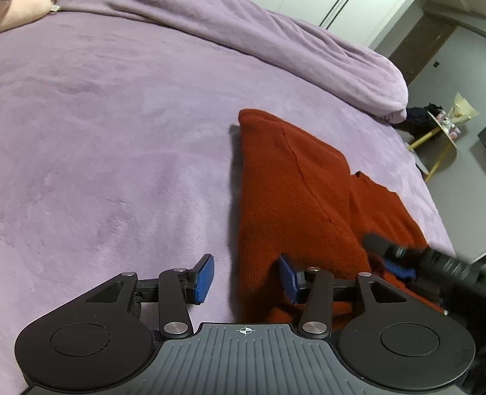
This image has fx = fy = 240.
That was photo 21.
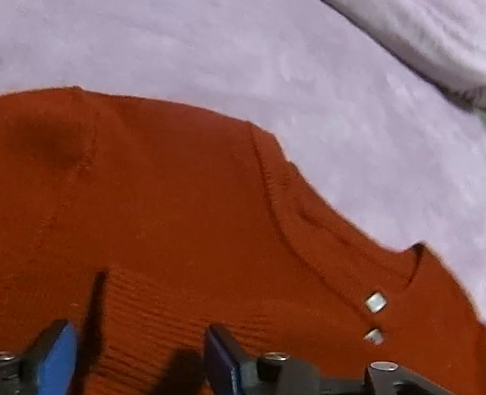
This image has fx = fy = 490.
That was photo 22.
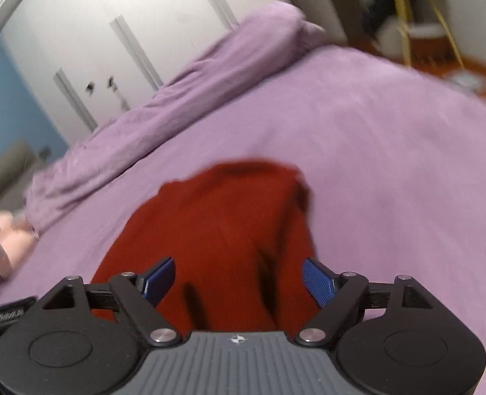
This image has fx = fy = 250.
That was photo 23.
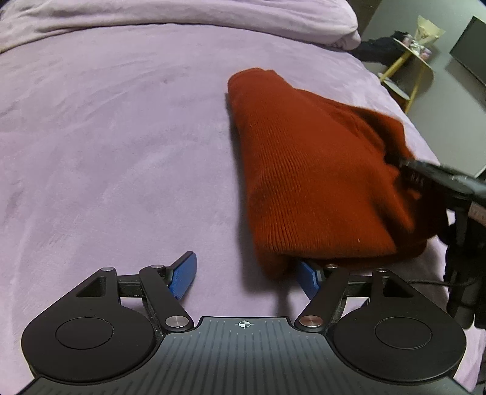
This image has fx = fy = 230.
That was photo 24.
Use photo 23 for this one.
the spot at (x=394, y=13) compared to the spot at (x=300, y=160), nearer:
the spot at (x=300, y=160)
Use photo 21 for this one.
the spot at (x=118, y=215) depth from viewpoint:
0.17 m
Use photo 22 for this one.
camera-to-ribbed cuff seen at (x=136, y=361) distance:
0.14 m
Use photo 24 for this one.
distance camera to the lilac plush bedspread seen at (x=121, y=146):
0.20 m
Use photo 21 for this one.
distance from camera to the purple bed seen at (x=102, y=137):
0.21 m
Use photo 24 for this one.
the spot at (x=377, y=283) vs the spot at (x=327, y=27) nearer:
the spot at (x=377, y=283)
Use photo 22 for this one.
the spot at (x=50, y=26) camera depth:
0.26 m
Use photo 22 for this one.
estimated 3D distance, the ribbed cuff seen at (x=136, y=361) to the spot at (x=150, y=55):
0.21 m
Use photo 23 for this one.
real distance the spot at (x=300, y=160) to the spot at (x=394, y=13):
2.13 m
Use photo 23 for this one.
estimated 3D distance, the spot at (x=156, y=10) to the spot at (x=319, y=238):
2.25 m
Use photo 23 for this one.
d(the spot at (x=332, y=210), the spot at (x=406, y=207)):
0.07 m
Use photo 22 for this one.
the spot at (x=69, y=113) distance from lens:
0.21 m
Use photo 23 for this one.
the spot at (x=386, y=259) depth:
0.15 m
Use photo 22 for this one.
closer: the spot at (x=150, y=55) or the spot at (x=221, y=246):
the spot at (x=221, y=246)
